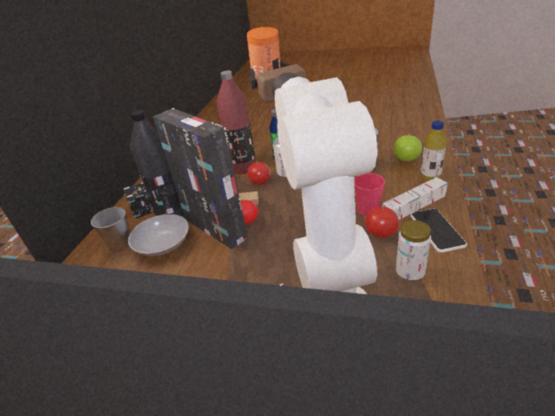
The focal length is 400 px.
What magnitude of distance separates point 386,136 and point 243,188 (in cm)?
54.0

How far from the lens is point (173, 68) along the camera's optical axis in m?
1.496

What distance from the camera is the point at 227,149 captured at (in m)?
0.851

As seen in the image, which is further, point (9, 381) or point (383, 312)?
point (9, 381)

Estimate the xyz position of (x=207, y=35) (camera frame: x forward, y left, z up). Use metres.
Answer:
(1.764, 0.312, 0.773)

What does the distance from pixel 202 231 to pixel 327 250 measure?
1.638 feet

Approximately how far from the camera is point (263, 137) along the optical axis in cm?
146.1

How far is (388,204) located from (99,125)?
0.821m

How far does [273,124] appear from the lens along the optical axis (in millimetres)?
1238

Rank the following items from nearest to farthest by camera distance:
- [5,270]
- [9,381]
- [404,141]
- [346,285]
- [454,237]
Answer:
[5,270]
[9,381]
[346,285]
[454,237]
[404,141]

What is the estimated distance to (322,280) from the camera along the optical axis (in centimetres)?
64.1

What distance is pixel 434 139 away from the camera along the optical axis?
104.8 cm

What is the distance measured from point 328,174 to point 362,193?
448mm

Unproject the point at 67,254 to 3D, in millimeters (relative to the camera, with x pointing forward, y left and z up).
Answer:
(1024, 545, -120)

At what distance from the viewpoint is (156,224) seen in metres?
1.058

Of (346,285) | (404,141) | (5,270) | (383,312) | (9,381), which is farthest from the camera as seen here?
(404,141)

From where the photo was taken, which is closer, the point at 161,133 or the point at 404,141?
the point at 161,133

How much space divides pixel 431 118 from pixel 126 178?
1.079m

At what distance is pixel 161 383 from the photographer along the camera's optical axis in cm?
37.2

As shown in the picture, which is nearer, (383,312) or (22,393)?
(383,312)

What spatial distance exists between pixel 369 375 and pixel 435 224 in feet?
2.450

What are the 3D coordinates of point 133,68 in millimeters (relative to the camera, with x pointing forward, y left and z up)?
(1258, 457, 443)

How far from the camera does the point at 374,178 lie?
102.0 centimetres
